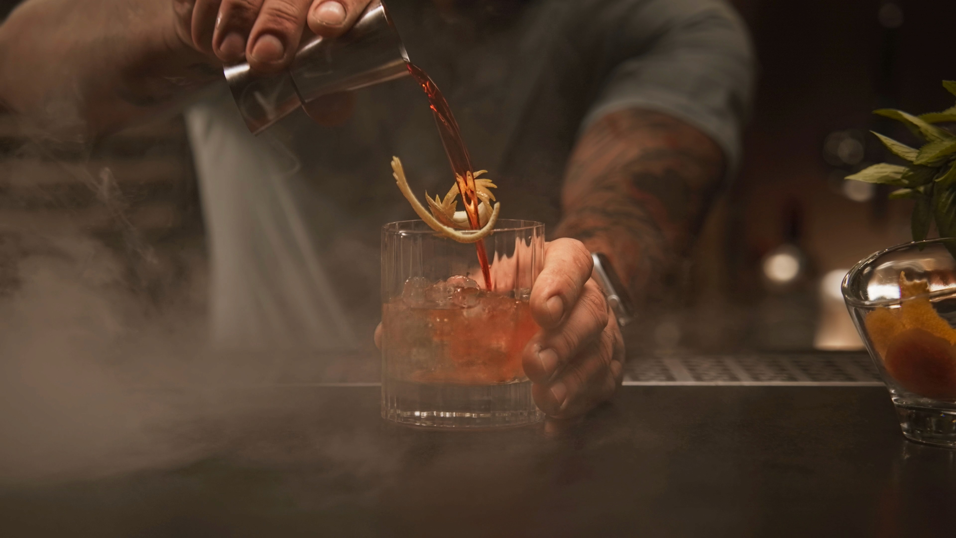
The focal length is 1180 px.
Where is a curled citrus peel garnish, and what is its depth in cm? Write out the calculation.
Location: (447, 208)
Endpoints: (395, 181), (494, 224)
Apparent size = sqrt((494 - 395)**2 + (224 - 181)**2) = 108 px
Physical size ~ 5.0 cm
Distance from the camera = focal length * physical size / apparent size = 1180 * 5.0 / 108 = 54.6 cm
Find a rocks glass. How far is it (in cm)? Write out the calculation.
Location: (458, 326)
Endpoints: (452, 426), (460, 244)
Apparent size = sqrt((460 - 452)**2 + (426 - 244)**2) = 182 px
Physical size ~ 8.5 cm
Distance from the camera = focal length * physical size / apparent size = 1180 * 8.5 / 182 = 55.1 cm
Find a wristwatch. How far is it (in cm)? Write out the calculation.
Location: (613, 289)
Endpoints: (595, 252), (628, 323)
Apparent size = sqrt((628 - 595)**2 + (323 - 252)**2) = 78 px
Physical size ~ 4.5 cm
Distance from the camera = focal length * physical size / apparent size = 1180 * 4.5 / 78 = 68.1 cm
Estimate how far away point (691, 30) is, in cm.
100.8
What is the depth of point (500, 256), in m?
0.55
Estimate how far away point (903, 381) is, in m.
0.53
